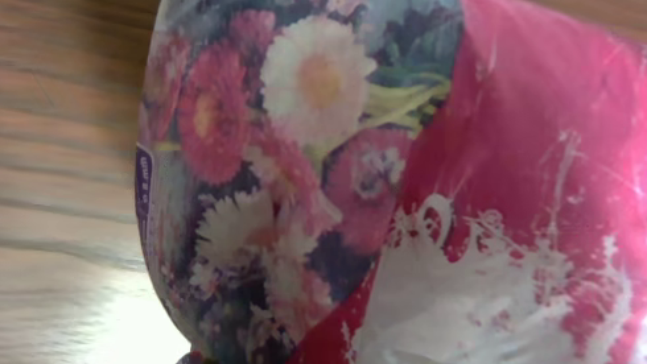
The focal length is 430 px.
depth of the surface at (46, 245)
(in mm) 147mm
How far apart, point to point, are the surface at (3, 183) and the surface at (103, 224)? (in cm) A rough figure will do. 4cm
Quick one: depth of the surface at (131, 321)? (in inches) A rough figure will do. 7in
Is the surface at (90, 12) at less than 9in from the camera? yes
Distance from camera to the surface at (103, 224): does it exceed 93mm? yes
